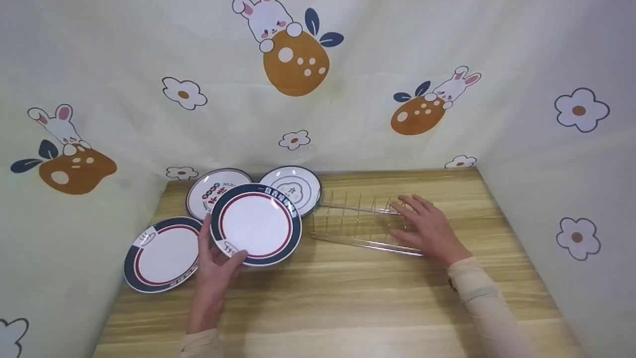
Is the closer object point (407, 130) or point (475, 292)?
point (475, 292)

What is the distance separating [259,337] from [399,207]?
419mm

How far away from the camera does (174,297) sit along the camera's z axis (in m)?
0.605

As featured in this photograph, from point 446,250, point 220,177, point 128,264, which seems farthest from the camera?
point 220,177

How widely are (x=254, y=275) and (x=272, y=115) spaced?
39.0 centimetres

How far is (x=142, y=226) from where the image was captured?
705 millimetres

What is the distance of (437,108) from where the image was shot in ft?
2.050

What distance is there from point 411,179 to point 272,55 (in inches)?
21.55

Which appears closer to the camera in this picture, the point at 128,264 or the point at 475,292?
the point at 475,292

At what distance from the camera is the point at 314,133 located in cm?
70.9

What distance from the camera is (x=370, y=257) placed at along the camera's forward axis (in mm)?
650

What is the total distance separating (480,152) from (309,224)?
0.560 m

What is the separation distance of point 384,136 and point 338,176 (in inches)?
8.02

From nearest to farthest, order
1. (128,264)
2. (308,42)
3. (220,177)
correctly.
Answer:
(308,42) < (128,264) < (220,177)

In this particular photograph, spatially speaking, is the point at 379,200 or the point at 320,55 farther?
the point at 379,200

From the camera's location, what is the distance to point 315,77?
1.697ft

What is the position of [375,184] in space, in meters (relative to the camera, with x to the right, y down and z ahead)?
(0.164, 0.022, 0.803)

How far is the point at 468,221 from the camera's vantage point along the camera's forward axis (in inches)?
28.13

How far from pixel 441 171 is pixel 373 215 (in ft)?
0.964

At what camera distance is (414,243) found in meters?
0.581

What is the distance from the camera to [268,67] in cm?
51.4

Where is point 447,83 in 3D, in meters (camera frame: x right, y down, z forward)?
(0.273, -0.202, 0.564)

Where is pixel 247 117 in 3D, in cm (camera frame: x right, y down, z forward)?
(-18.2, -14.4, 62.9)
